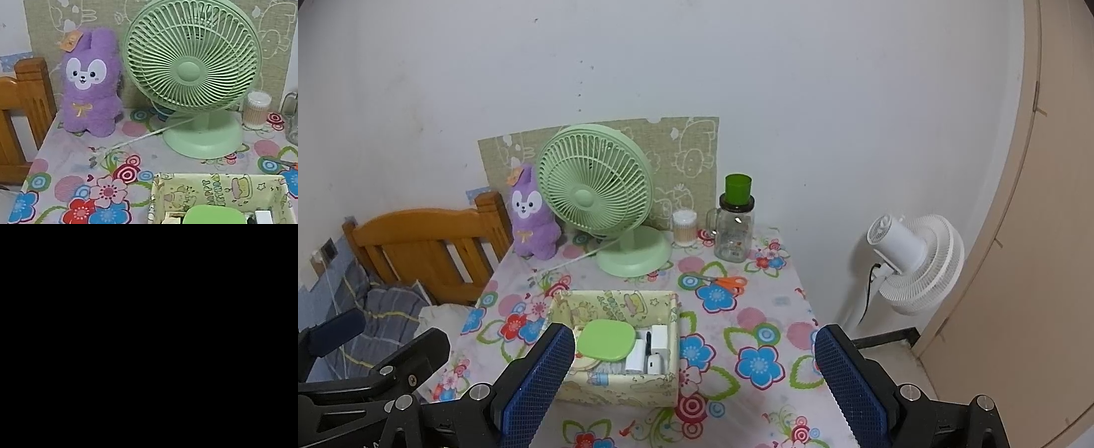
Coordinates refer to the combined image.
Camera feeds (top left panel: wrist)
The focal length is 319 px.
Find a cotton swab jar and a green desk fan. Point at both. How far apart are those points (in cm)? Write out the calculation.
Cotton swab jar: at (257, 110), depth ≈ 68.1 cm
Green desk fan: at (193, 73), depth ≈ 46.8 cm
Offset in the image plane ≈ 14.9 cm
Depth offset = 68.1 - 46.8 = 21.3 cm
Straight-line distance = √(offset in the image plane² + depth offset²) = √(14.9² + 21.3²) = 26.0 cm
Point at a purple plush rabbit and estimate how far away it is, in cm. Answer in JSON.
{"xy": [92, 84], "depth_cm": 61.7}
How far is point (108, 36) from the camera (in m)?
0.62
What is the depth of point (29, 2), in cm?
58.2
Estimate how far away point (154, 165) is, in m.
0.62
